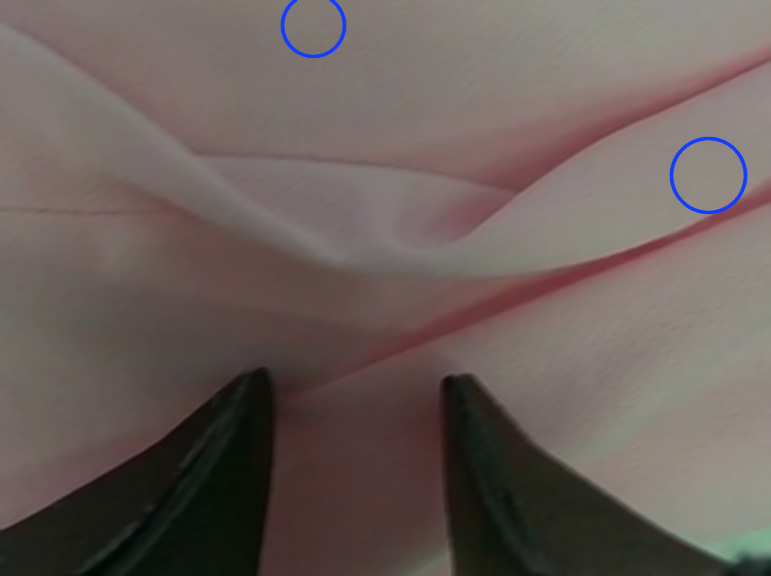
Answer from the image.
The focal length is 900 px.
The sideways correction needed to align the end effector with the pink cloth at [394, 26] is 0.5 centimeters right.
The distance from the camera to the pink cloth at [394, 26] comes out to 15.0 centimeters.
